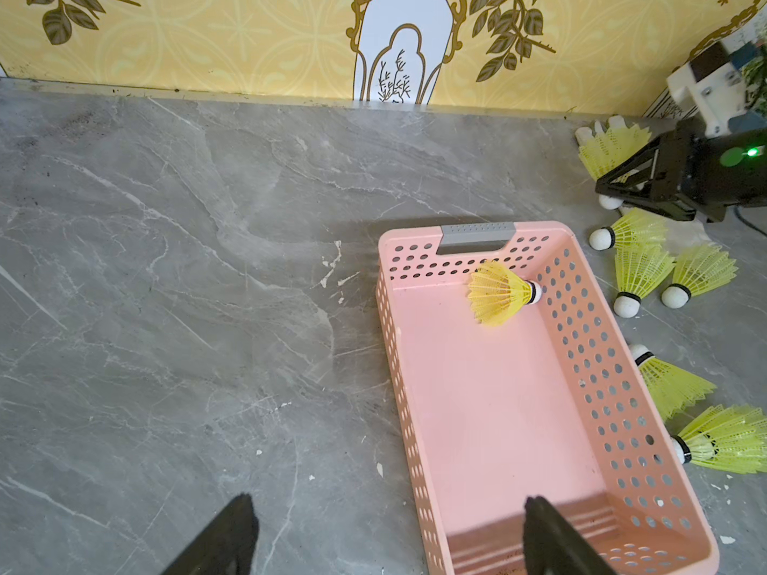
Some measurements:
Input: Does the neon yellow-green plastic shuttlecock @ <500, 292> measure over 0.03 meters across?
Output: yes
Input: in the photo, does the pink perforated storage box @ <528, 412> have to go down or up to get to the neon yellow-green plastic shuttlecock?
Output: up
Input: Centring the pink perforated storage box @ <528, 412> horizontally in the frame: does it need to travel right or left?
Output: left
